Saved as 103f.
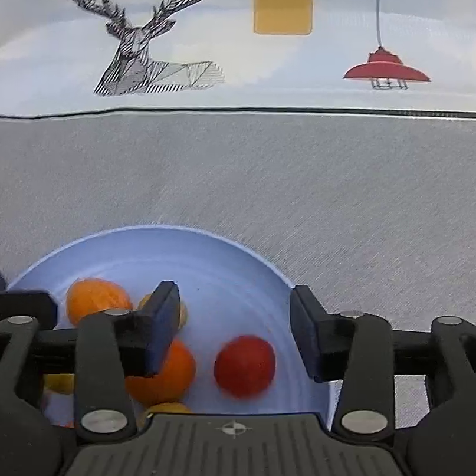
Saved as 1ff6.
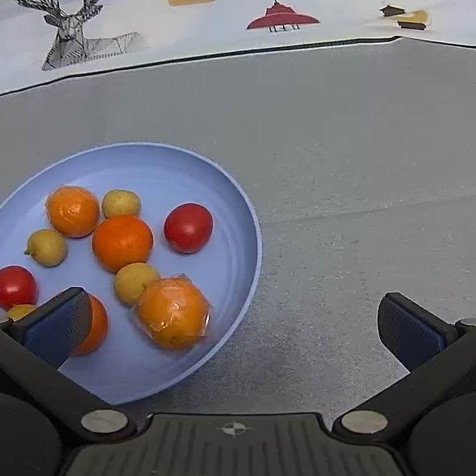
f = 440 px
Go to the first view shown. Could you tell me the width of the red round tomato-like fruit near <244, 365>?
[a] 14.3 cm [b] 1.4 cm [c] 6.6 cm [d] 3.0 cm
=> d
